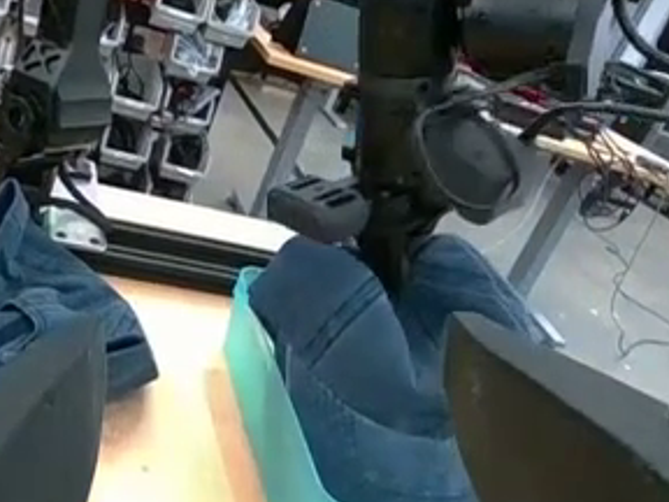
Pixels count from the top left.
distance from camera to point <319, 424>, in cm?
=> 46.4 centimetres
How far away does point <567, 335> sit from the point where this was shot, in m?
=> 3.238 metres
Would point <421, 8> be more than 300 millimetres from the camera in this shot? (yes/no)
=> yes
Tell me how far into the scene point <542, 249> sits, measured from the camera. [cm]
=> 317.7 centimetres
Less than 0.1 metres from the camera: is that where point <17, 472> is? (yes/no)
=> yes
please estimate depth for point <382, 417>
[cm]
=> 46.1 centimetres
